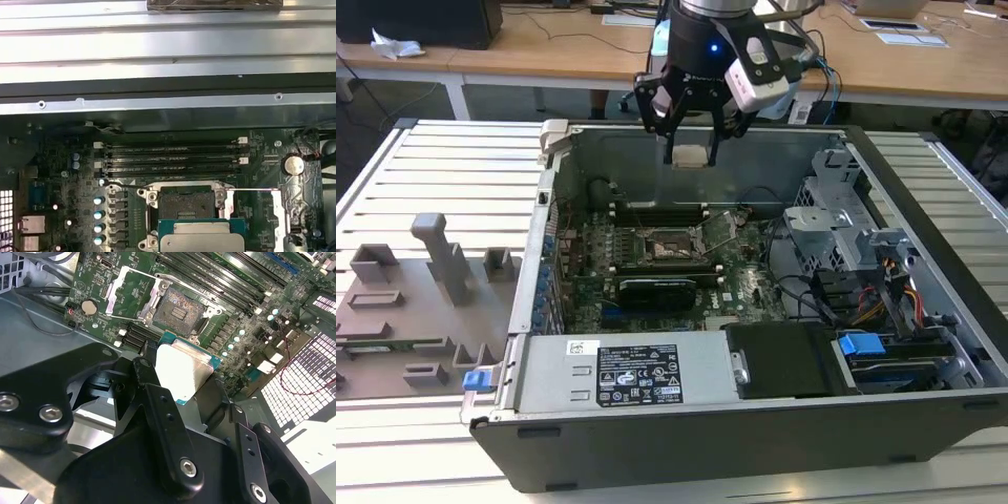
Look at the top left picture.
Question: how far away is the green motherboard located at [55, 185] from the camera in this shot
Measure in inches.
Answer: 12.8 inches.

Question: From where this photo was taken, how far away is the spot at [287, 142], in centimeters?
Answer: 31.4 centimeters.

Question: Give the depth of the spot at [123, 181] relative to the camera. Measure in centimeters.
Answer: 32.0 centimeters.

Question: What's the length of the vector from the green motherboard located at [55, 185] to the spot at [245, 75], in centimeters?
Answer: 24.1 centimeters.

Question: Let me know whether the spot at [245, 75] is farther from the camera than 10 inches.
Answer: Nope.

